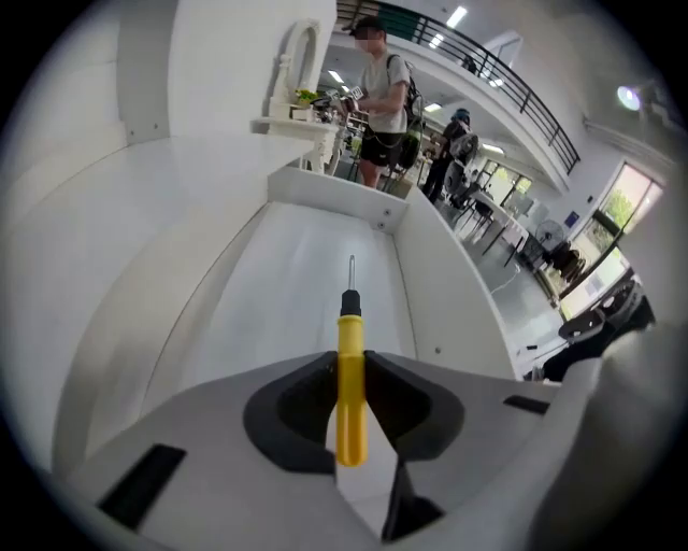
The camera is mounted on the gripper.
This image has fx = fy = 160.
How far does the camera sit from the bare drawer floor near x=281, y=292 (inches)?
6.5 inches
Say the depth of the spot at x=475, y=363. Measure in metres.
0.104 metres
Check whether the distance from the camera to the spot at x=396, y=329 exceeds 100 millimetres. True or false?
true
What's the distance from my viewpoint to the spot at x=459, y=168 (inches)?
73.7 inches
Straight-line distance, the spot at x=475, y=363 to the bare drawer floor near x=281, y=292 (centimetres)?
19.7 centimetres
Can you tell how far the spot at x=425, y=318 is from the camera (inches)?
7.3 inches
